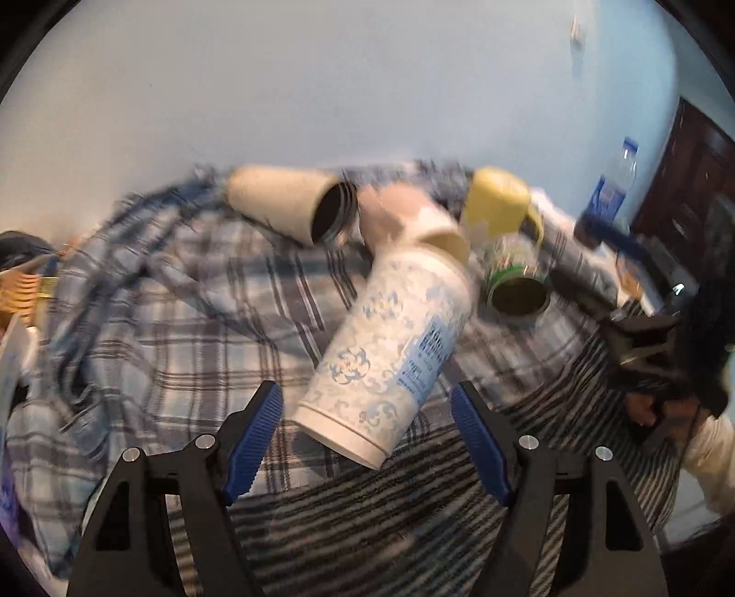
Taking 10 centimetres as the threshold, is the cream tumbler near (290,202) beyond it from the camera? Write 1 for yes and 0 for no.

1

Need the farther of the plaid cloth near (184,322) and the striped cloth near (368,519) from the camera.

The plaid cloth.

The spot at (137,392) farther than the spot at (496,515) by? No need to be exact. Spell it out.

Three centimetres.

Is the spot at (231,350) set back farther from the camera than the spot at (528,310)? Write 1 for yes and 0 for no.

0

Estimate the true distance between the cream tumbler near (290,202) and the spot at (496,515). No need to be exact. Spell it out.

Thirty-two centimetres.

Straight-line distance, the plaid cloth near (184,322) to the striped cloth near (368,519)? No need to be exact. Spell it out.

Twenty-three centimetres.

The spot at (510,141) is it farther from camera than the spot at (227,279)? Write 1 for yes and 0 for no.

1

